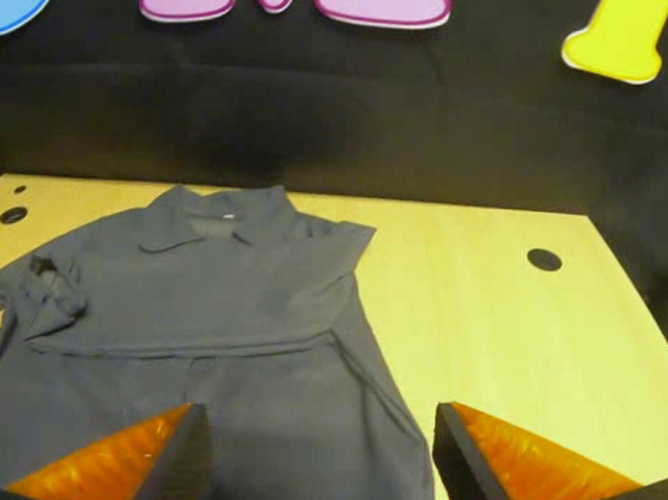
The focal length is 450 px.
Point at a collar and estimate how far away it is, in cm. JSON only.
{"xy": [264, 215], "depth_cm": 66.9}
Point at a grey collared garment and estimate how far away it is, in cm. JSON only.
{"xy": [182, 304], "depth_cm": 49.8}
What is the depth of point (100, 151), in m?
0.688
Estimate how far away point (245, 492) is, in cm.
30.1
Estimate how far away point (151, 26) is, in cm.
48.8
